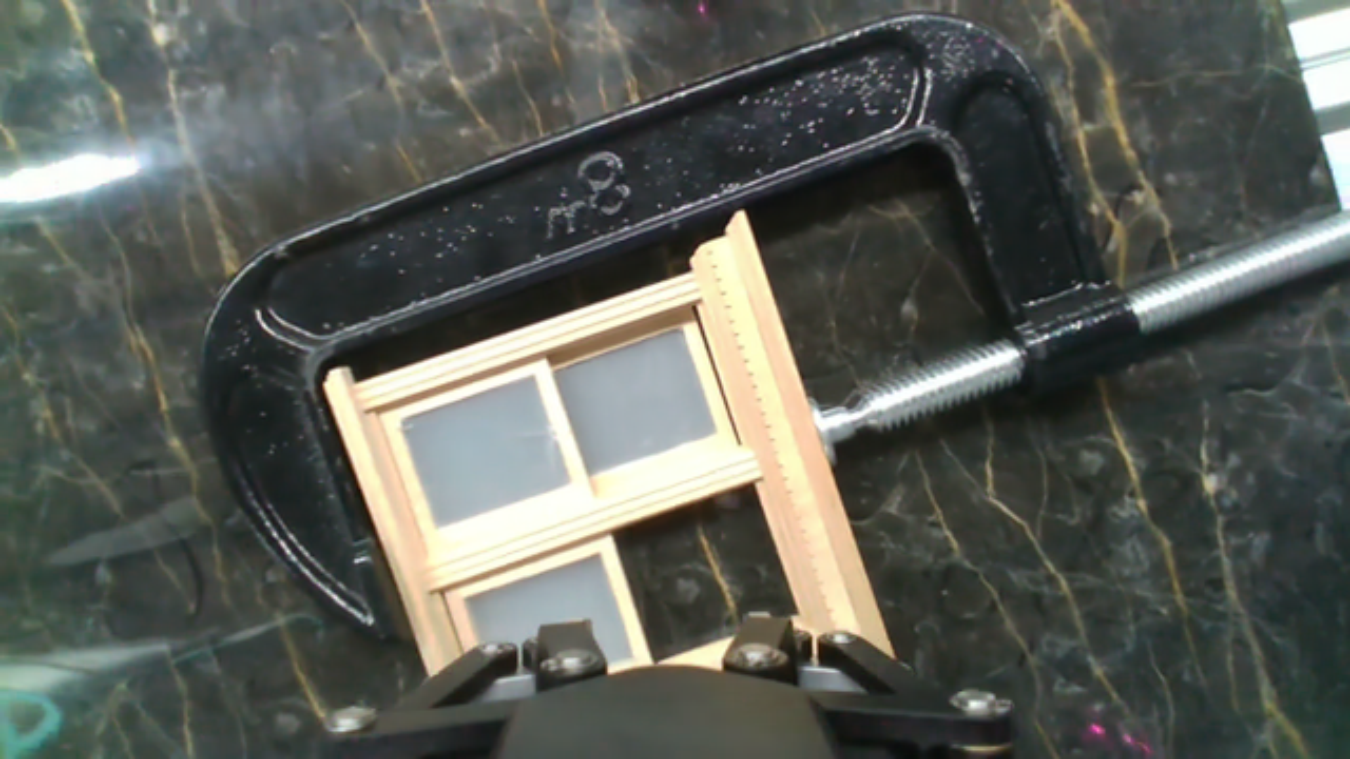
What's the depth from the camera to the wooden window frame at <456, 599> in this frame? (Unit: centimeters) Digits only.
31.7
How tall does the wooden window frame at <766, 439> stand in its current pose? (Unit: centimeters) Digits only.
2.3
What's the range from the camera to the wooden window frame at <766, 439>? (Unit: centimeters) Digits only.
31.2
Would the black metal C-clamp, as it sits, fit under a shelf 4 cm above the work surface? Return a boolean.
True
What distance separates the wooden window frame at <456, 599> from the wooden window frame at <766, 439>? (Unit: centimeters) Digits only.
11.6
